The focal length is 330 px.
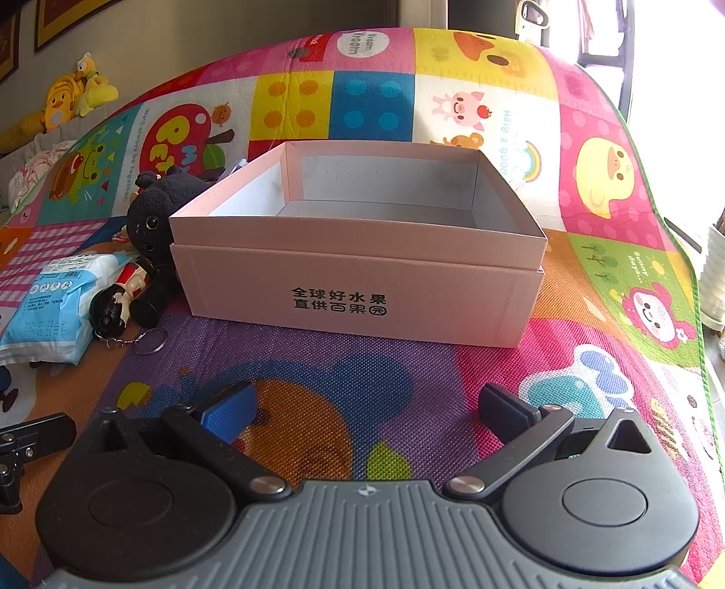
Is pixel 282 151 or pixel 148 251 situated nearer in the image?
pixel 148 251

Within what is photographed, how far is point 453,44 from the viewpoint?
35.1cm

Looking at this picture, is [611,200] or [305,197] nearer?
[305,197]

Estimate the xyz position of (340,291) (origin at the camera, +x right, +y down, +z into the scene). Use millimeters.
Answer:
(-13, -7, 170)

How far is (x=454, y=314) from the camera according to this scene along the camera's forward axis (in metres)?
0.171

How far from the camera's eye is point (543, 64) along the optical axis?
1.135 ft

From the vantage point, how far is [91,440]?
0.061 meters

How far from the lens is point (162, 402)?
145mm

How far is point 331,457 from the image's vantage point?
0.131 m

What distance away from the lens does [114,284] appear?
177mm

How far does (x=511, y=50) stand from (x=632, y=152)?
0.237 metres

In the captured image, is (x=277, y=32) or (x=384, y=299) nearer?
(x=384, y=299)

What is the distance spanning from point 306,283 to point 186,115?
1.221ft

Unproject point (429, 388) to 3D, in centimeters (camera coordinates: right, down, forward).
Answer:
(3.0, 4.0, 15.9)

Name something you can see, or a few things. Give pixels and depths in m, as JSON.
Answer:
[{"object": "pink box", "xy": [358, 290], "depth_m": 0.168}]

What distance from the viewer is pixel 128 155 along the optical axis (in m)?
0.355

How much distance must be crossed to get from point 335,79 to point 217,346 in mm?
350

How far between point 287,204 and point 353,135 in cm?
12.2
